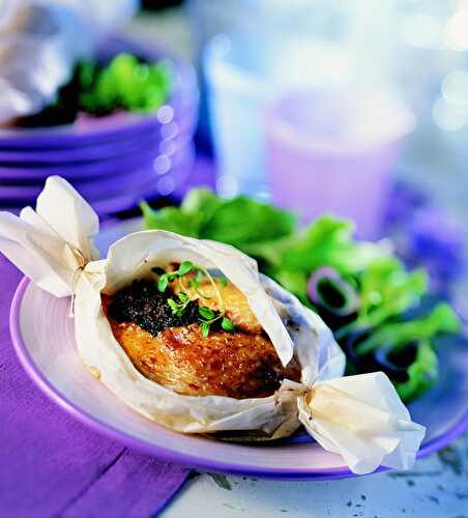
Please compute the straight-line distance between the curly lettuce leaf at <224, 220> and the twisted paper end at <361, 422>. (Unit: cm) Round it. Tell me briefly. roughly 22 cm
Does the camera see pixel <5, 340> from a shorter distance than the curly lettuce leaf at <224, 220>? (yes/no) Yes.
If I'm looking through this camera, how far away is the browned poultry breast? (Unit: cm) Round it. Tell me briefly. Estimated at 59 cm.
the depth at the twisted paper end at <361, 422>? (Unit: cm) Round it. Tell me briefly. Close to 57 cm.
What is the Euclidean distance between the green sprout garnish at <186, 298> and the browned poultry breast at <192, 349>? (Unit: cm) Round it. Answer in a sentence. The distance is about 3 cm.
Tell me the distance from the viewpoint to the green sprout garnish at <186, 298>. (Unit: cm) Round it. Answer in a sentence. The camera is 61 cm from the green sprout garnish at <186, 298>.
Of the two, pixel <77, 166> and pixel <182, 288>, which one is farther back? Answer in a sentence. Pixel <77, 166> is more distant.
